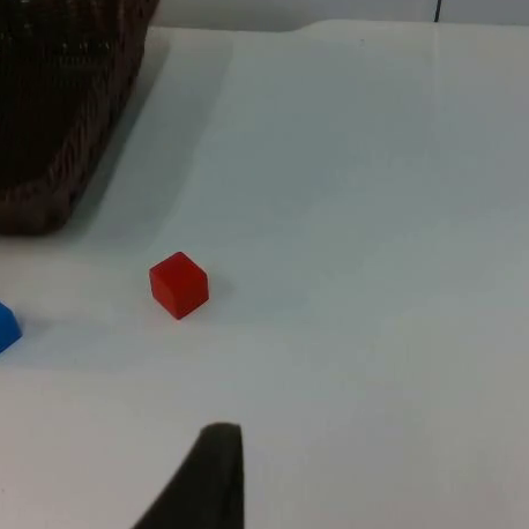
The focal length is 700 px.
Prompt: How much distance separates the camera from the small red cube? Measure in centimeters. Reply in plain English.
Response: The small red cube lies at roughly 47.6 centimetres from the camera.

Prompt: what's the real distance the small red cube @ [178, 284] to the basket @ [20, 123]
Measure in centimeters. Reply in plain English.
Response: The segment joining the small red cube and the basket has a length of 26.8 centimetres.

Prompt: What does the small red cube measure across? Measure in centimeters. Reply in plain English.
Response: The estimated width of the small red cube is 4.3 centimetres.

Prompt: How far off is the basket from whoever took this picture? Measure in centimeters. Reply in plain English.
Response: In camera coordinates, the basket has a depth of 63.4 centimetres.

